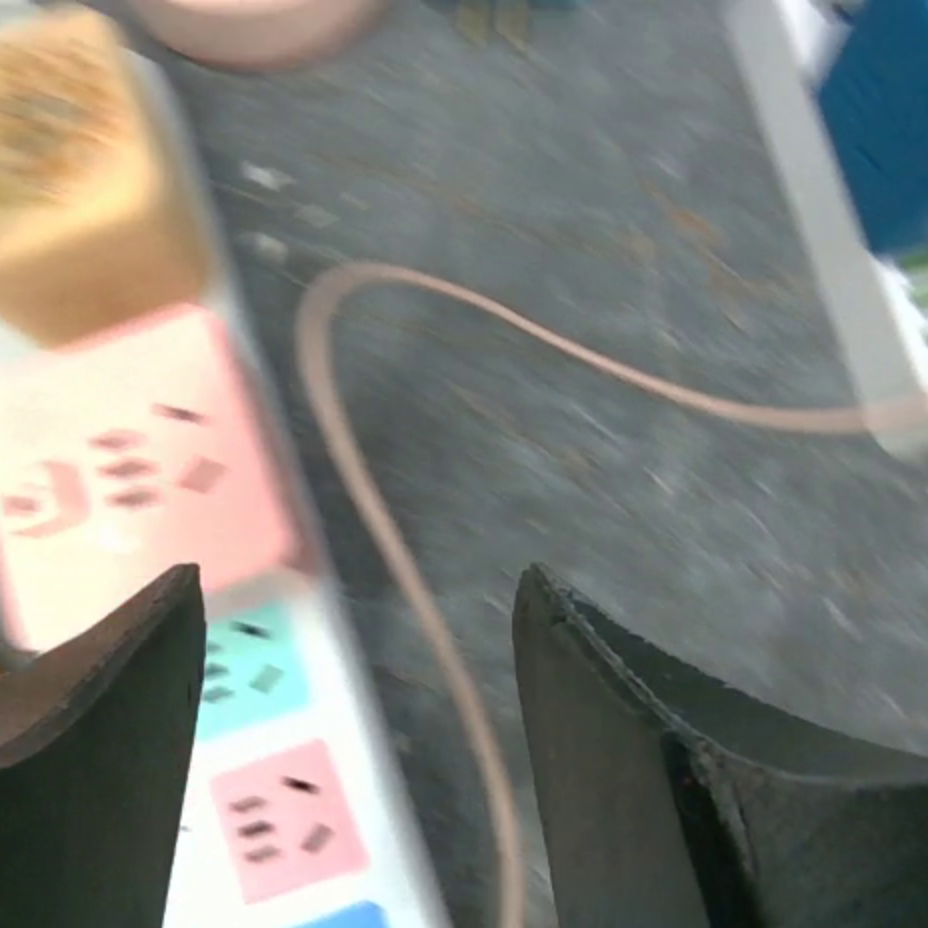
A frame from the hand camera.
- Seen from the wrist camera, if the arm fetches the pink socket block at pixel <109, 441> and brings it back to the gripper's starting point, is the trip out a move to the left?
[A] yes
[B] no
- [A] yes
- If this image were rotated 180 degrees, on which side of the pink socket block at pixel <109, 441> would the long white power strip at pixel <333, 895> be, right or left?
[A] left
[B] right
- [A] left
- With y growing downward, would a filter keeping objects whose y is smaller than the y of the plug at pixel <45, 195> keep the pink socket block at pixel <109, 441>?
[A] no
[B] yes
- [A] no
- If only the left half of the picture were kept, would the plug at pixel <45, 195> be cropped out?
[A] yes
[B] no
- [B] no
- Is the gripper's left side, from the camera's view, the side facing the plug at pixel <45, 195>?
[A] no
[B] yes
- [B] yes
